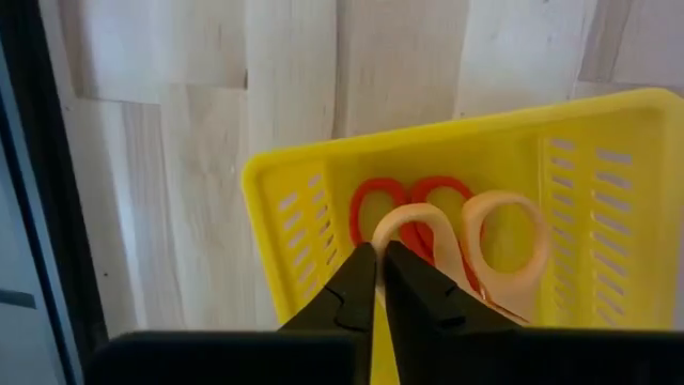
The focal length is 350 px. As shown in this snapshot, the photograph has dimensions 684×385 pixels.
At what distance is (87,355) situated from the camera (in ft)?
0.67

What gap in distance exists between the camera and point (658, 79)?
0.414 ft

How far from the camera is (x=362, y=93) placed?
0.14 m

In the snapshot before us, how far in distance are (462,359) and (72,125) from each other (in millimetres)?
205

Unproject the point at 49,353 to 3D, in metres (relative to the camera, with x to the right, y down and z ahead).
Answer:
(-0.174, 0.092, 0.202)

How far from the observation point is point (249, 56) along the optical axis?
0.15 m

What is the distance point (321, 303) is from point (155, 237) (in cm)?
15.3

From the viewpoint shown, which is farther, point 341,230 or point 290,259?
point 341,230

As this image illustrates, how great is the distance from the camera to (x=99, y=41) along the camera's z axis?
0.510 ft

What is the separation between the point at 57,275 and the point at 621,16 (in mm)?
277

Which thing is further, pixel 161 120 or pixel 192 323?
pixel 192 323

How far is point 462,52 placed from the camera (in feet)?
0.44

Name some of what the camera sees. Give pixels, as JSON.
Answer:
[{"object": "yellow basket", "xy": [281, 169]}]

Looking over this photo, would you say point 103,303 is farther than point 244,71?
Yes

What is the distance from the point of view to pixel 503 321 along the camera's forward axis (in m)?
0.06

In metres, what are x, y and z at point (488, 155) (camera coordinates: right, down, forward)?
(0.059, -0.017, 0.141)

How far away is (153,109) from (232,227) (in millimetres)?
67

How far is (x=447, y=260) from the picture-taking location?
111 mm
